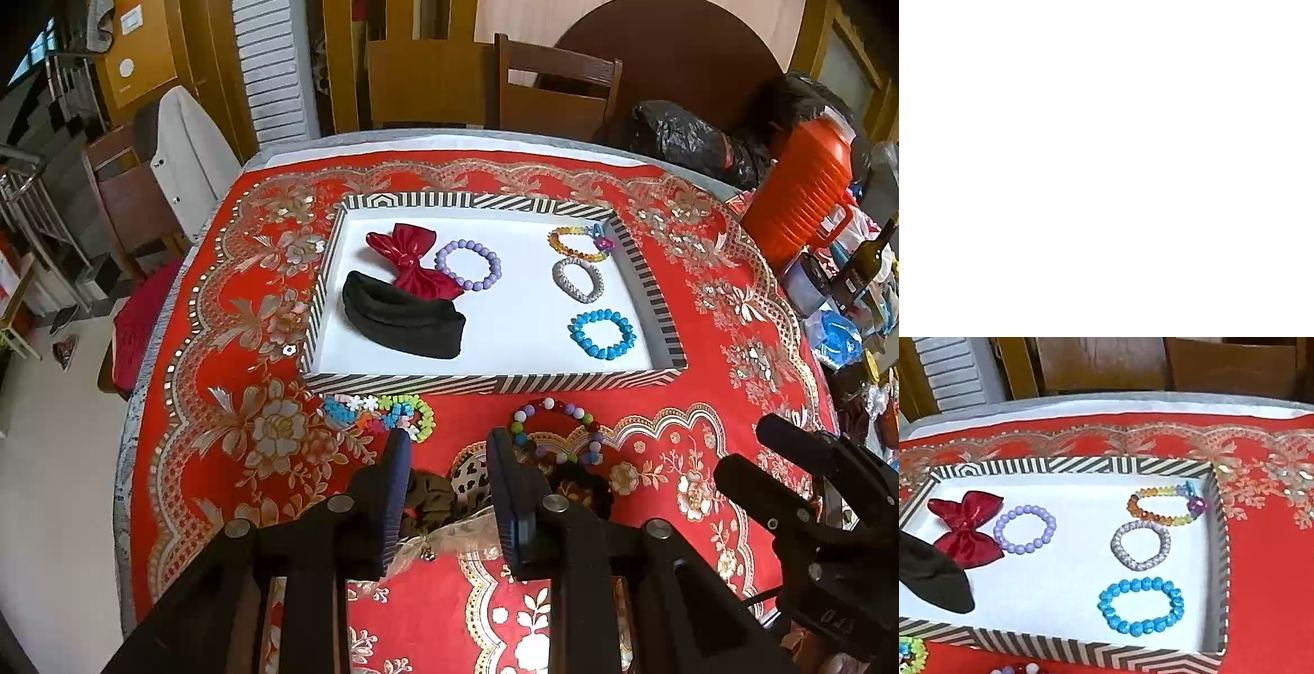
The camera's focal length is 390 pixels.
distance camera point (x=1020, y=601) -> about 31.5 cm
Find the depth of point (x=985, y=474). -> about 45.4 cm
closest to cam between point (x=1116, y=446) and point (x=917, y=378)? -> point (x=1116, y=446)
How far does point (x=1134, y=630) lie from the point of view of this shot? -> about 27.5 cm
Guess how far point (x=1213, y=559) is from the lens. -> about 33.1 cm
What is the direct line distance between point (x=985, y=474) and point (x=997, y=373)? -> about 97.9 cm
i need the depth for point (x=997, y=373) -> about 129.8 cm
